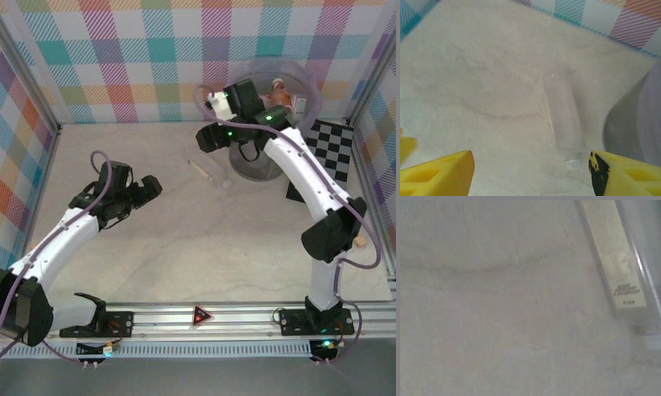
Prompt: What is the depth value of the white label at [610, 242]? Give it in centimetres.
Response: about 32.1 cm

Prompt: What is the depth value of the spot at [471, 212]? Give it in centimetres.
Response: about 26.3 cm

Prompt: What is the depth value of the spot at [474, 316]? Give it in centimetres.
Response: about 25.5 cm

Prompt: What is the depth value of the spot at [495, 208]? Give it in centimetres.
Response: about 27.8 cm

Prompt: What is the depth value of the spot at [595, 382]? Give it in centimetres.
Response: about 33.0 cm

